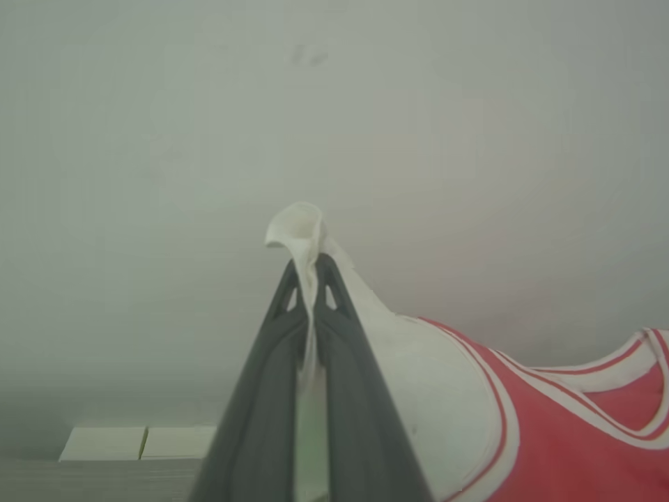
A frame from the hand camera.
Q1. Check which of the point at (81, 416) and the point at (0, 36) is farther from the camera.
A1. the point at (81, 416)

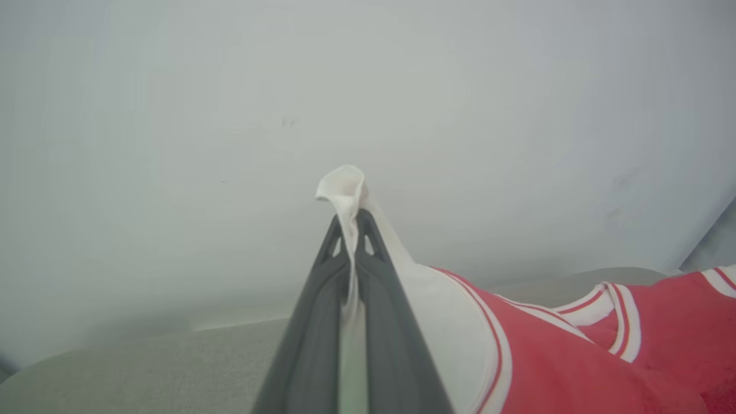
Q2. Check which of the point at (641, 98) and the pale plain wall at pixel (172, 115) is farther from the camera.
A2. the point at (641, 98)

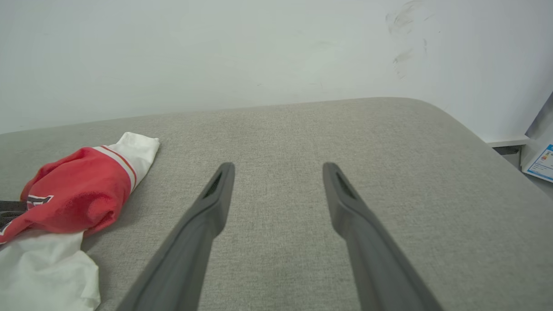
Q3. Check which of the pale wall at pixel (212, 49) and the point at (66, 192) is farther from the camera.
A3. the pale wall at pixel (212, 49)

